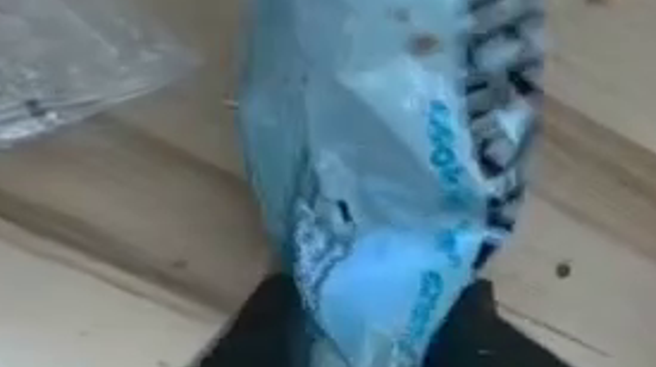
(1) Looking at this photo, what's the depth of the blue-and-white bar at <385, 125>? Roughly is fine.
Solution: About 0.08m
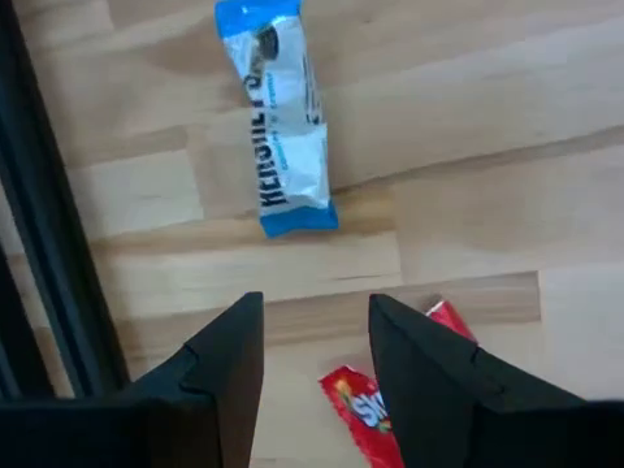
(2) Looking at this photo, what's the depth of the red packet at <372, 406>? Roughly is fine.
Solution: About 0.18m
